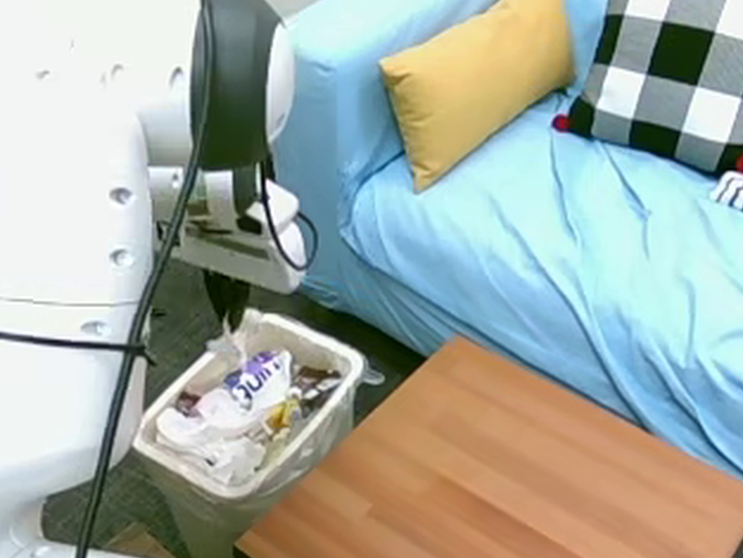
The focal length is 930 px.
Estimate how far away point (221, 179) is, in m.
0.895
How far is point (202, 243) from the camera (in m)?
1.088
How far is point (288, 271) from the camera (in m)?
1.053
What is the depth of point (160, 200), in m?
0.901
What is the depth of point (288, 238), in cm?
104.7
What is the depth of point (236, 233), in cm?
103.2
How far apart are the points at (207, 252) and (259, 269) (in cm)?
7.1
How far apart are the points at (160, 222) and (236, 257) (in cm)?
16.0
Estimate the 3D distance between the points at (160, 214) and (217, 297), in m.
0.240
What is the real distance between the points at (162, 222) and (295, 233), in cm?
17.7
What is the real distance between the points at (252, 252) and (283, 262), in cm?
4.6
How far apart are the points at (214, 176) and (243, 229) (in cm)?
13.3
